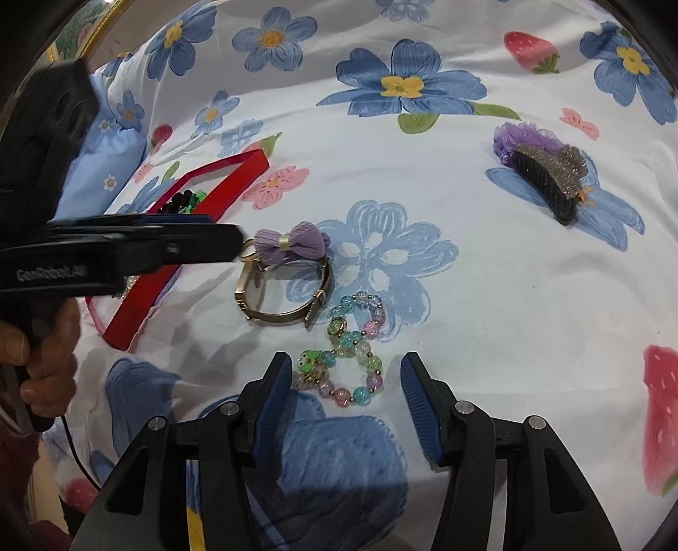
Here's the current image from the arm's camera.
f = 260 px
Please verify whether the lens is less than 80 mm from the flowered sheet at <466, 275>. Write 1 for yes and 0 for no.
0
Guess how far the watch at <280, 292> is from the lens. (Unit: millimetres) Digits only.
172
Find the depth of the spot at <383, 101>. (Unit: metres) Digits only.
0.322
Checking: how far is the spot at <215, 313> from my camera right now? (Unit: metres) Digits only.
0.174
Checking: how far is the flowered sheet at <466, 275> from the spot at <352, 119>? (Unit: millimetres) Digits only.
286
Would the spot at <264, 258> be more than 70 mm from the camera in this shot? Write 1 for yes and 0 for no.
1
